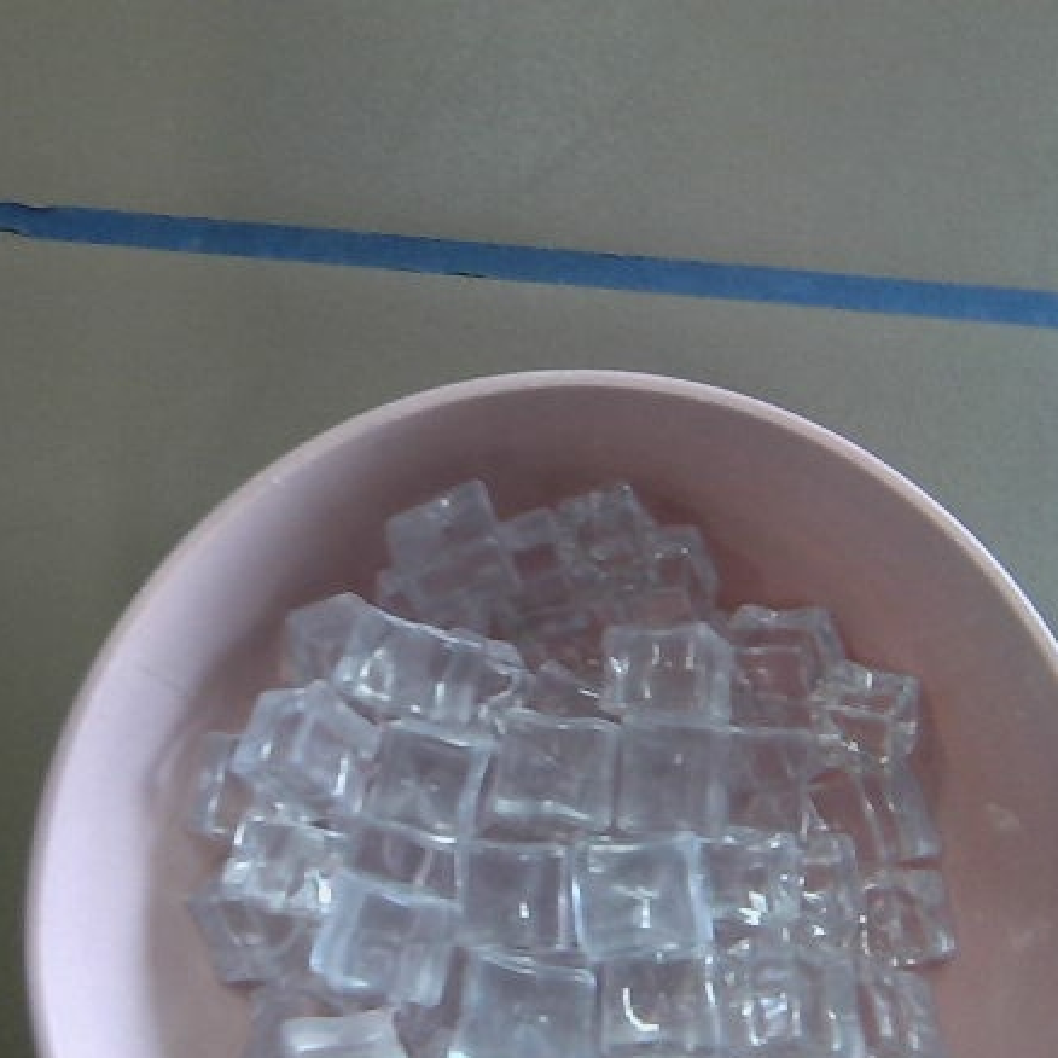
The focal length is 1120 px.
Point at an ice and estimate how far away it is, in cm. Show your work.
Location: (525, 1025)
Endpoints: (462, 1008), (592, 1036)
Size in pixels = √((592 − 462)² + (1036 − 1008)²) = 133 px
Actual size ≈ 2.8 cm
Depth = focal length × actual size ÷ size in pixels = 1120 × 2.8 ÷ 133 = 23.6 cm
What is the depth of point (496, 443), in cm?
23.6
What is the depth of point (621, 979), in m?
0.232
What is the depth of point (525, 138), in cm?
31.8
